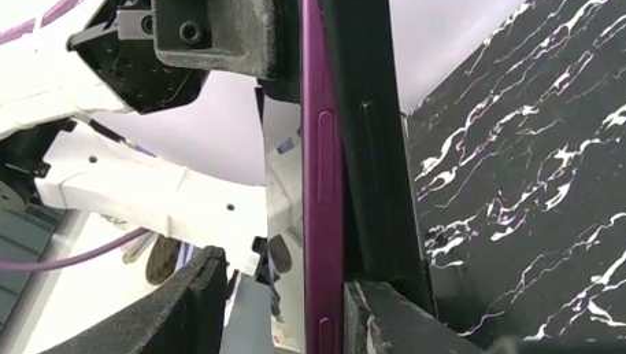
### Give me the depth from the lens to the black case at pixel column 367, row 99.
11.3 centimetres

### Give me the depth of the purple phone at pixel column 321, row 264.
12.0 centimetres

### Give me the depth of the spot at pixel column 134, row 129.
80.1 centimetres

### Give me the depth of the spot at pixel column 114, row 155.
48.5 centimetres

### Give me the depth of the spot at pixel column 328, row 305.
12.2 centimetres

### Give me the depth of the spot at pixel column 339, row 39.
11.1 centimetres

